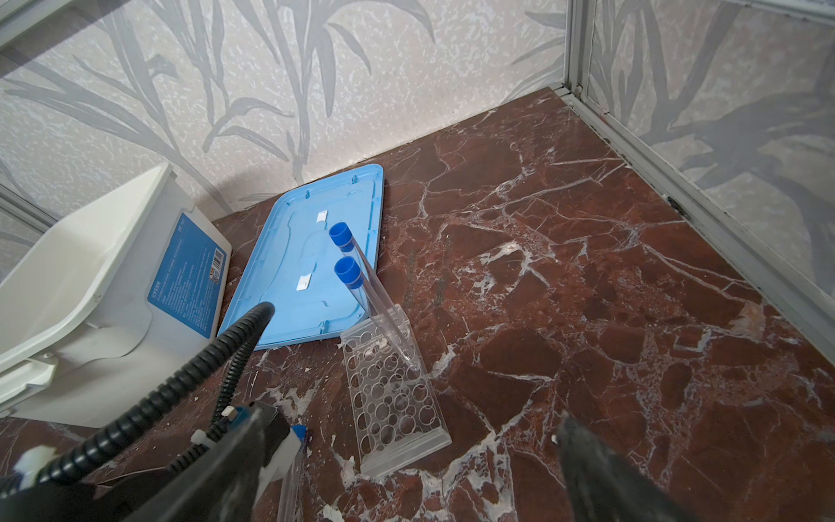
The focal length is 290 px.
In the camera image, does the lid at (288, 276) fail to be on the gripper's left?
no
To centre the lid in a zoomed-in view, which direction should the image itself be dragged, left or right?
right
